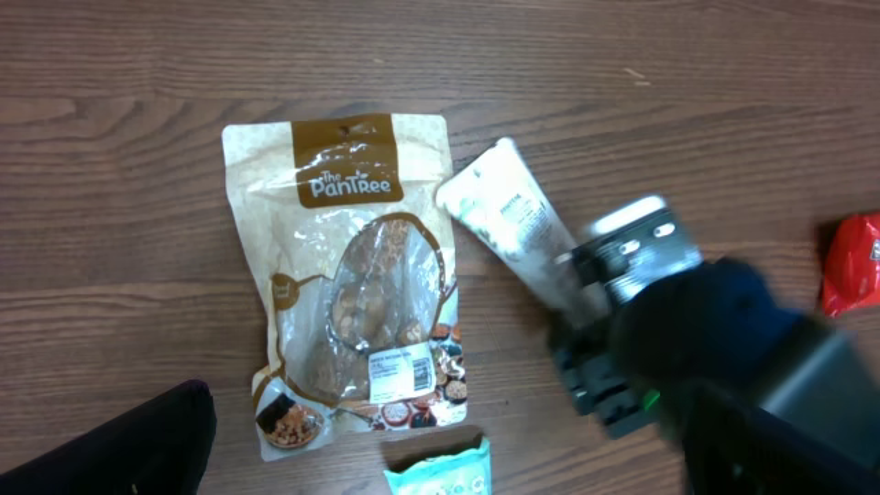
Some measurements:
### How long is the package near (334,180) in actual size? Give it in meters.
Around 0.217 m long.

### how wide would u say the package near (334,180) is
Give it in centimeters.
13.2 cm or so.

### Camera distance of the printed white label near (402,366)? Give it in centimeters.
Looks like 31.5 cm.

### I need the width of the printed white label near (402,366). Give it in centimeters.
4.6 cm, roughly.

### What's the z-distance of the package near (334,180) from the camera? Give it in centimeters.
The package near (334,180) sits about 29.5 cm away.

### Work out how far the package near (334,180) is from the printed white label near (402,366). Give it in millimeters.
I get 136 mm.

